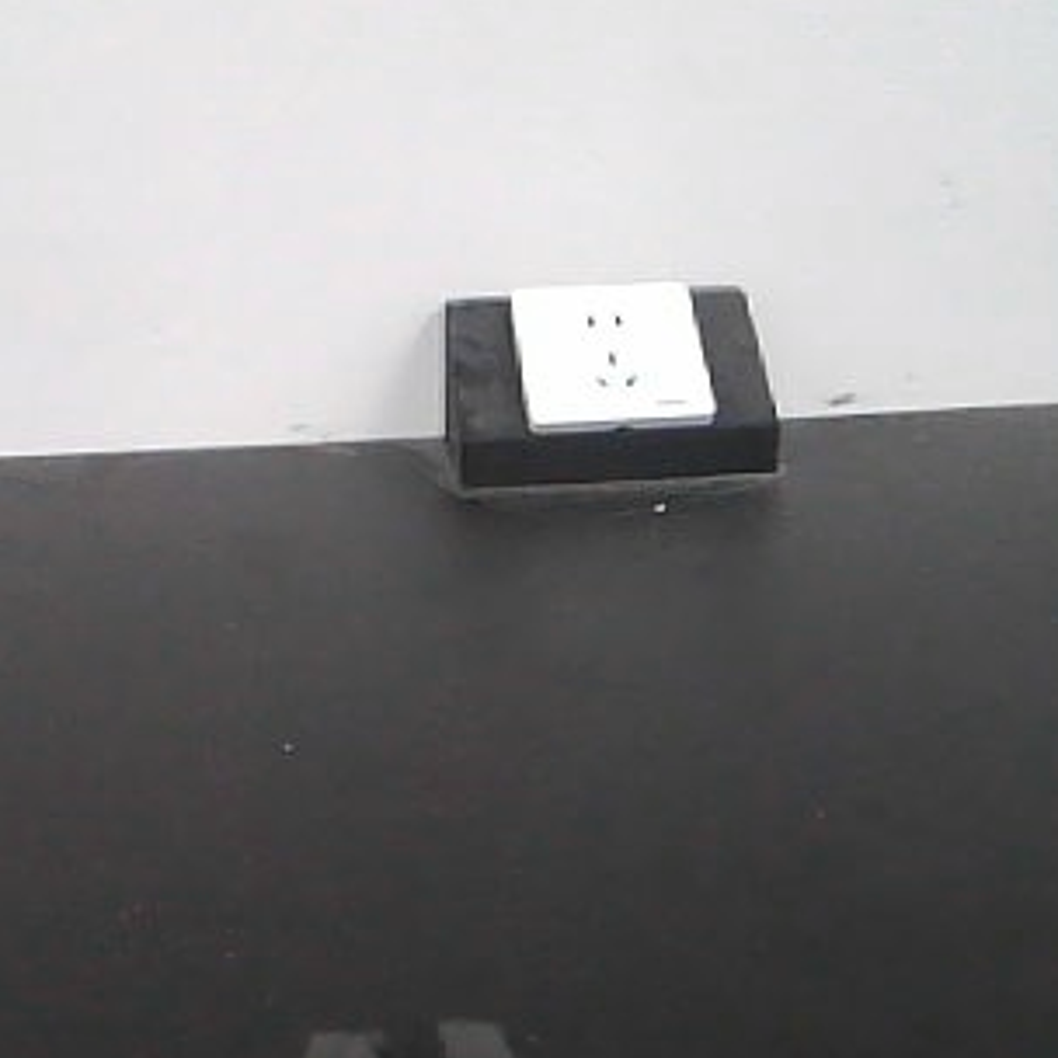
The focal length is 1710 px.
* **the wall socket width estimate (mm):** 87
